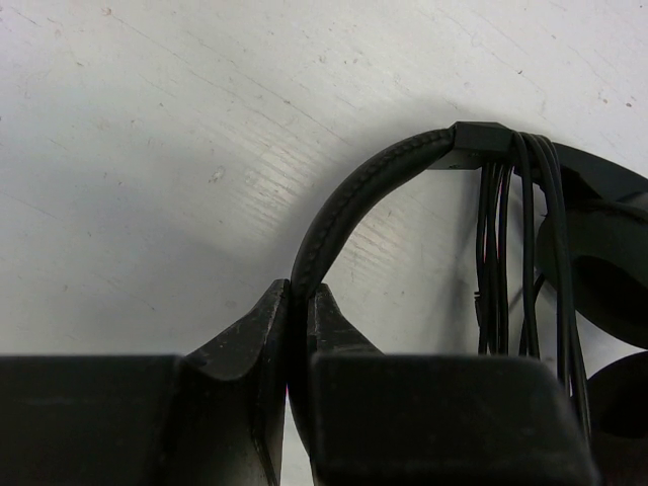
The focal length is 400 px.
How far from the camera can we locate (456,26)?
17.5cm

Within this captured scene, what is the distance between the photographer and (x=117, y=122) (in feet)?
0.490

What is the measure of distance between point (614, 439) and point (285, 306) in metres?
0.133

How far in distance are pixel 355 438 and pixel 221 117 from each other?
0.149 meters

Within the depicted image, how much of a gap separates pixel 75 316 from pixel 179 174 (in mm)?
69

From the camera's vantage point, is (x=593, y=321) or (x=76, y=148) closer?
(x=76, y=148)

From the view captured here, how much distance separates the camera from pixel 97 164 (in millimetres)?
150

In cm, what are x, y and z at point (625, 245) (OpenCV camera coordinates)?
(11.1, 0.0, 14.1)

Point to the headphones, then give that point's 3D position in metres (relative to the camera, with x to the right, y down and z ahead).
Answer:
(354, 192), at (0.012, -0.017, 0.128)

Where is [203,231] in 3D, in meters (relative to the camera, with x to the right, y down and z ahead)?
(-0.046, -0.006, 0.162)

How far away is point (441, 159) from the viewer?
0.502ft

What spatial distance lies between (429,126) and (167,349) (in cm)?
15.0

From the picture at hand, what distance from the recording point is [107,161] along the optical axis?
0.150 metres

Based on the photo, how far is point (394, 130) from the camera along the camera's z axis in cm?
17.5

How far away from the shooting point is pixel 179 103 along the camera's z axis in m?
0.154

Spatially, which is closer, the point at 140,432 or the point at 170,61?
the point at 140,432

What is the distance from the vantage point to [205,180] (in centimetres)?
16.0

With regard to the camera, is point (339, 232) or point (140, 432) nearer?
point (140, 432)
